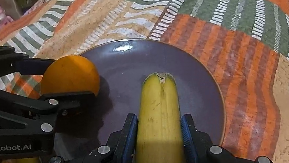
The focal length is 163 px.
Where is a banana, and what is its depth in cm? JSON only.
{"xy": [160, 129], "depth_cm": 9.7}
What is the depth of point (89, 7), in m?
0.262
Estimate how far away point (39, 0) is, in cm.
71.1
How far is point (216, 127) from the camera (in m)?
0.126
